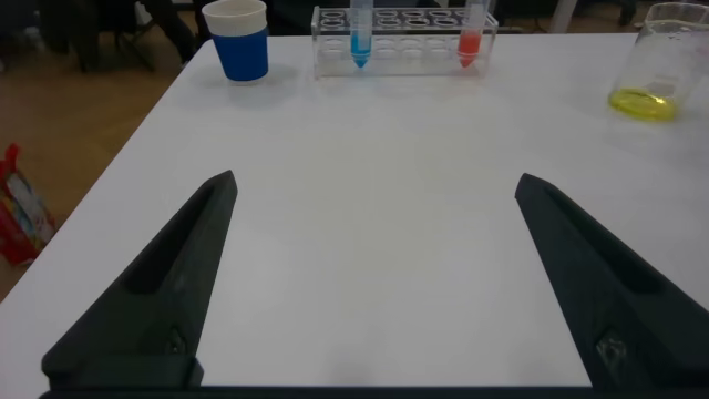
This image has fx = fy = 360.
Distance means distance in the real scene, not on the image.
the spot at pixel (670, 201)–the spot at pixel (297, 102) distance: 39.5 centimetres
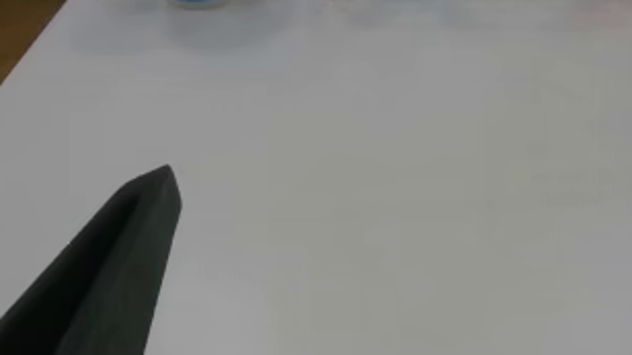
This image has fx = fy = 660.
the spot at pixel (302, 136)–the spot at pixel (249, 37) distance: 11.9 centimetres
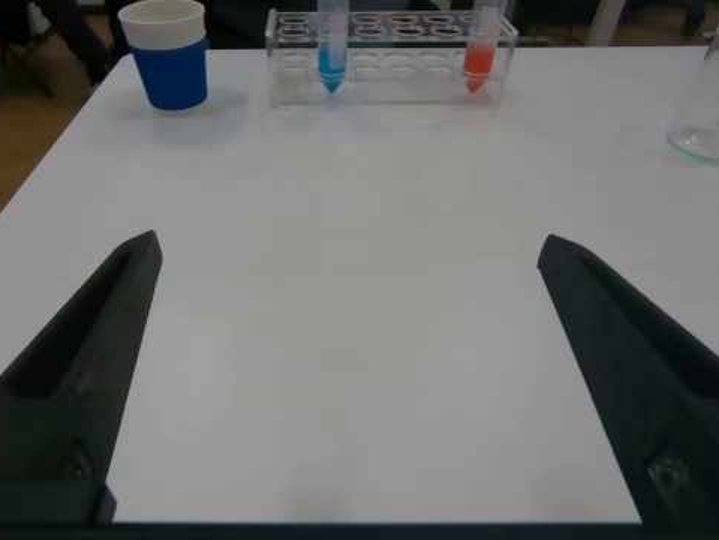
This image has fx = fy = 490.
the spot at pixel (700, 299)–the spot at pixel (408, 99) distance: 31.1 centimetres
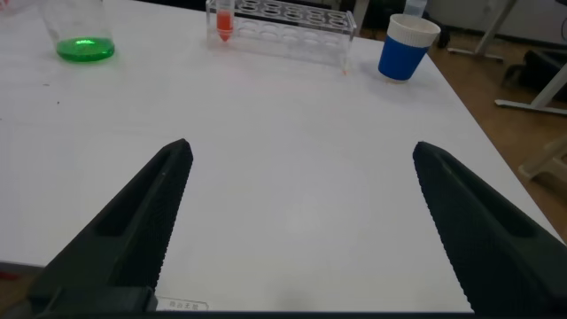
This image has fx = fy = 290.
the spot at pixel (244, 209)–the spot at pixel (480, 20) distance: 393.8 centimetres
